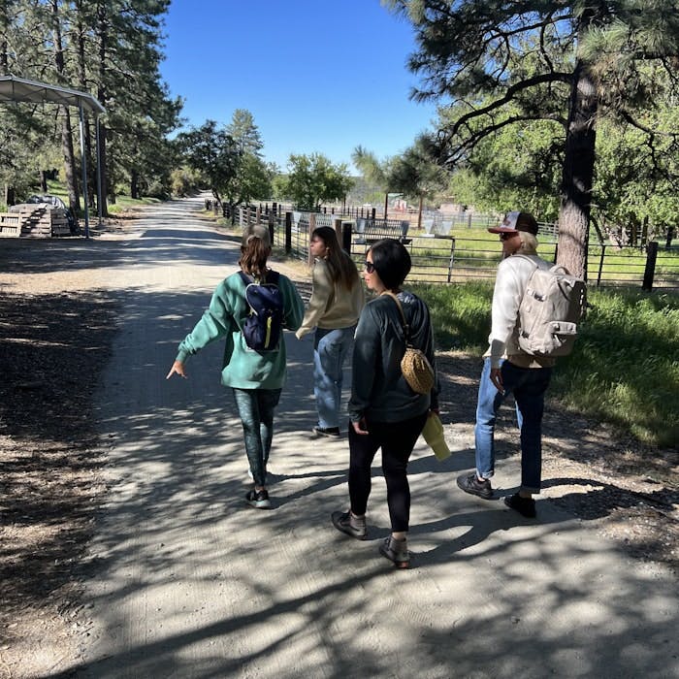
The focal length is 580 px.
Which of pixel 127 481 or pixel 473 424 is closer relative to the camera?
pixel 127 481

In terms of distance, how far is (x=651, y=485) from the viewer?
4.30 metres

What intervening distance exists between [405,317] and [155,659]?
1.86 metres

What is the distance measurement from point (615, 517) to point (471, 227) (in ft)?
161

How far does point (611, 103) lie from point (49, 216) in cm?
1970

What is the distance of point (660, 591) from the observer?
292 centimetres

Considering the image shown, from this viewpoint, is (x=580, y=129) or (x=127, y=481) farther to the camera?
(x=580, y=129)

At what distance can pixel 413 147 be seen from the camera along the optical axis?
11.0 meters

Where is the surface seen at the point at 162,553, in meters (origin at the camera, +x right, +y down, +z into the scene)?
(-0.96, 1.16, 3.15)

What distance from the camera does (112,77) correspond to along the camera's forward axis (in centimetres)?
2966

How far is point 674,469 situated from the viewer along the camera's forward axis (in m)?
4.66

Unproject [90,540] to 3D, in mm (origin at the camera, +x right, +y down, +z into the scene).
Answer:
(-1398, 1131, 3258)

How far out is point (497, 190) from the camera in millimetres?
12102

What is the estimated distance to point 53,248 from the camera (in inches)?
706

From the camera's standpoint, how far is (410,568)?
307cm

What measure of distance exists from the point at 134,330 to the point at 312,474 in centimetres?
494

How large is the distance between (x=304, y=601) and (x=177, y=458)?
1.89 meters

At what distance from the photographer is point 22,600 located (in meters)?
2.74

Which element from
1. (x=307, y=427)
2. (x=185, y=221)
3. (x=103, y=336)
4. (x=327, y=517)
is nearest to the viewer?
(x=327, y=517)

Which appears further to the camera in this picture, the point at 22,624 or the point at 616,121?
the point at 616,121

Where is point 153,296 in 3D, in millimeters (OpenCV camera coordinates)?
(-3407, -792, 10633)

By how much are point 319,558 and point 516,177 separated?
10.2 metres

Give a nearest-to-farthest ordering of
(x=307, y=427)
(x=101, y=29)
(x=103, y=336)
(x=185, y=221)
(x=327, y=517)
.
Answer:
1. (x=327, y=517)
2. (x=307, y=427)
3. (x=103, y=336)
4. (x=101, y=29)
5. (x=185, y=221)
